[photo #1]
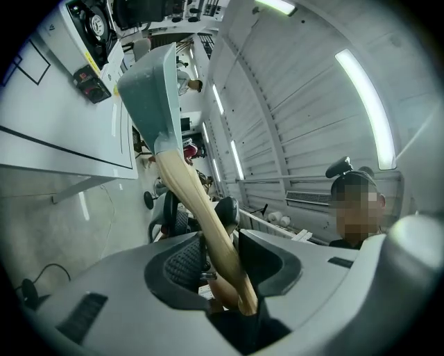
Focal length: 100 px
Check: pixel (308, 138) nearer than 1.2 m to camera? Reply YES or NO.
NO
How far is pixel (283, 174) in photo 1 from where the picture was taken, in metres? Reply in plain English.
About 2.19 m from the camera.
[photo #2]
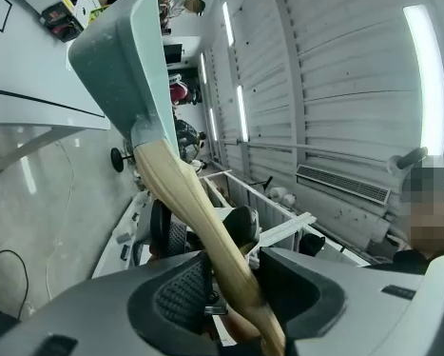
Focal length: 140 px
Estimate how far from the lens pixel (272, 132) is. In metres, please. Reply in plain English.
About 2.94 m from the camera.
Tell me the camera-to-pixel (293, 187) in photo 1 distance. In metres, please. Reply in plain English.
The depth is 1.96 m.
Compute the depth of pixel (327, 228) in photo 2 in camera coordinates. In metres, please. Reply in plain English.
That's 1.71 m.
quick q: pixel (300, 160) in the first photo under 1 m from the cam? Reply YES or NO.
NO
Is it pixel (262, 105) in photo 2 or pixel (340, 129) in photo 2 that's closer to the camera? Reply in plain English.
Pixel (340, 129) in photo 2, I think.
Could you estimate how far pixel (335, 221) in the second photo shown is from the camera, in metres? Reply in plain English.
1.62 m or so.
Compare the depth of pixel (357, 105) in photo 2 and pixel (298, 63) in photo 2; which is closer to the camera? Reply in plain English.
That would be pixel (357, 105) in photo 2.
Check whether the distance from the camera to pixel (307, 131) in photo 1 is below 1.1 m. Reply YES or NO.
NO
